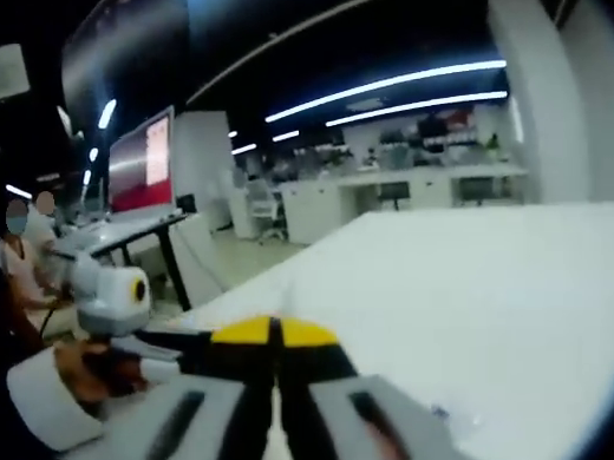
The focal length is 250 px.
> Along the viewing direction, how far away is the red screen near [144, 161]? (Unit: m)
about 0.5 m
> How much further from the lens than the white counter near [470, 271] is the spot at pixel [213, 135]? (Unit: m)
about 3.9 m
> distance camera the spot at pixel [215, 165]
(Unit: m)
about 4.3 m
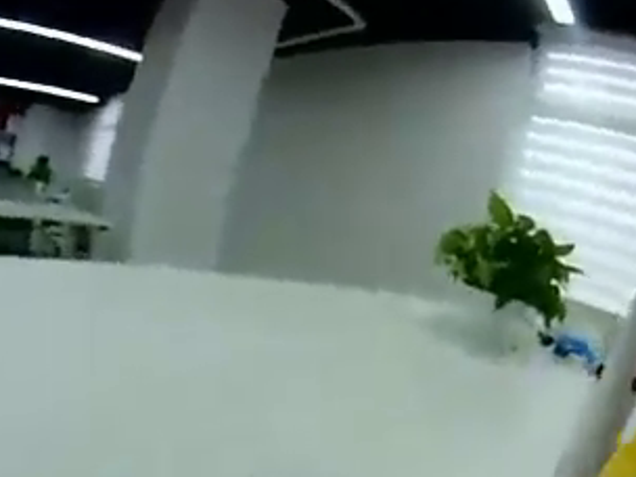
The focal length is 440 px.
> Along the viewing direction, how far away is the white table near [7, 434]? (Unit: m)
about 0.2 m
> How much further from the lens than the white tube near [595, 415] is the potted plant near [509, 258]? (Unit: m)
about 0.8 m
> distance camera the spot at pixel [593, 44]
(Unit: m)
about 2.3 m
